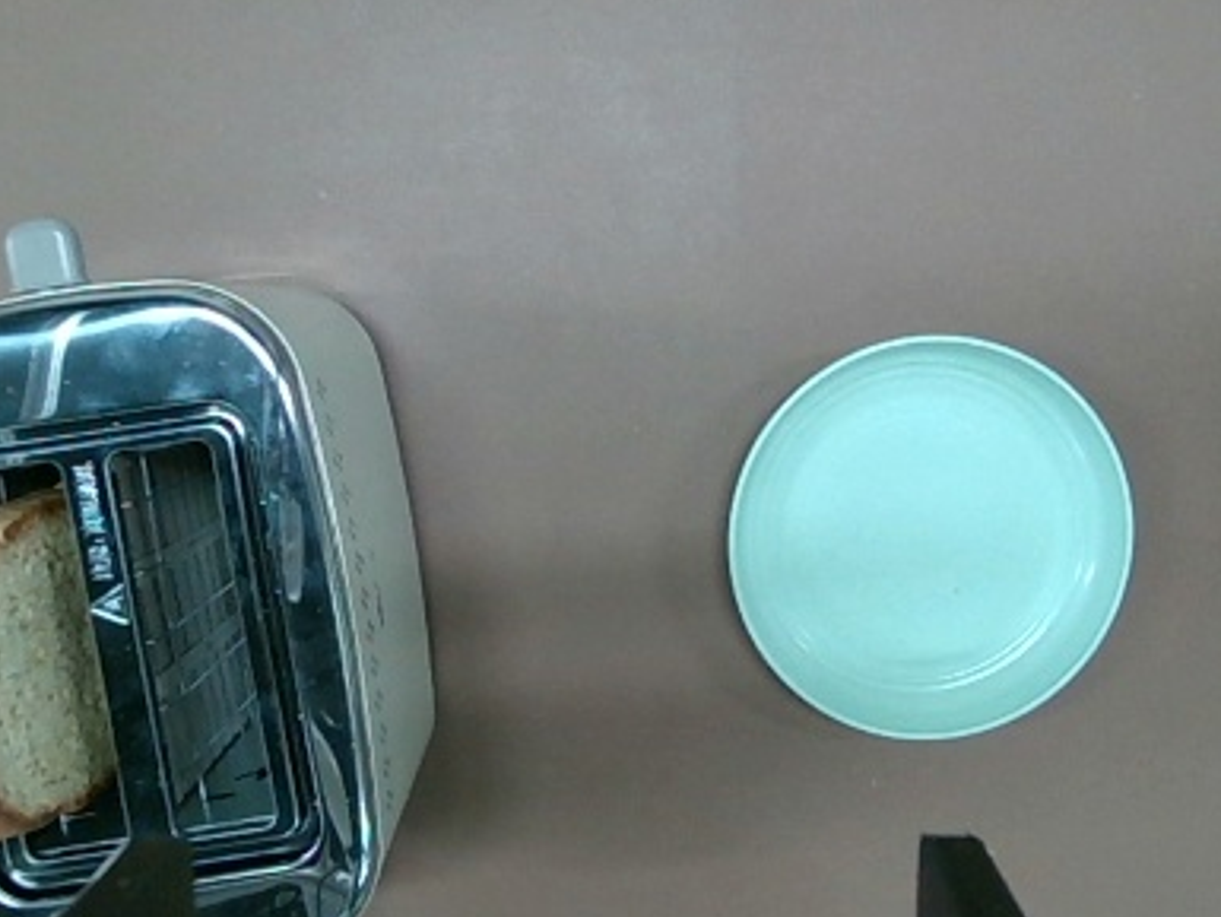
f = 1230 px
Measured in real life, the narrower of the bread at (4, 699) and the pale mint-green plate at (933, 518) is the bread.
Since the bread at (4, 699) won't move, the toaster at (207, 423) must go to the left in the image to meet it.
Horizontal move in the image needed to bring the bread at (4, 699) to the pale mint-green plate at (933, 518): right.
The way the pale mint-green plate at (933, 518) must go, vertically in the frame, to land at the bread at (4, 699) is down.
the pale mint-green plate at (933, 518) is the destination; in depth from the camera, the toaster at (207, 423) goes farther
